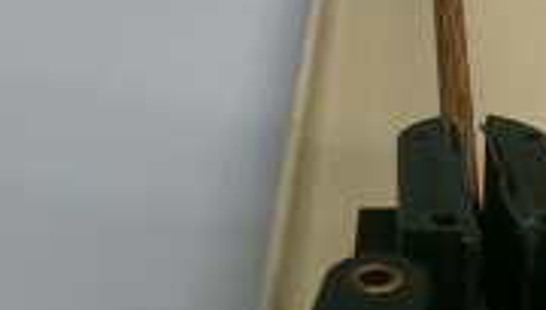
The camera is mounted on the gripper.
Input: What distance is the spot at (489, 95) from the camera at? Use centimeters. Roughly is fine.
Output: Approximately 18 cm.
Input: Measure the straight-line distance from the spot at (489, 95) to the spot at (219, 80). Use centimeters. Roughly is fine.
Output: My estimate is 8 cm.
Input: the depth at the spot at (235, 147)? Use centimeters. Roughly is fine.
Output: Approximately 16 cm.
